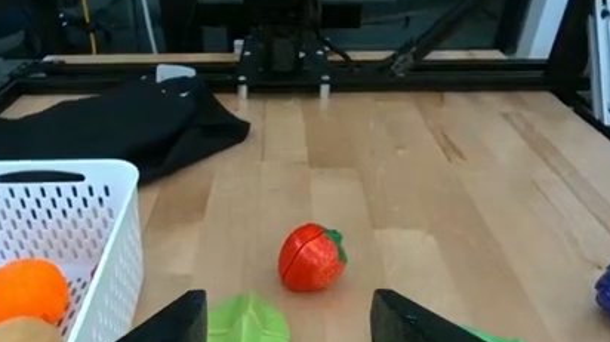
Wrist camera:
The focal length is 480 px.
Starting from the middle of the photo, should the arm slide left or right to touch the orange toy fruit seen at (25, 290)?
Left.
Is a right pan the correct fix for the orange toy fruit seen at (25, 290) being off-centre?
No.
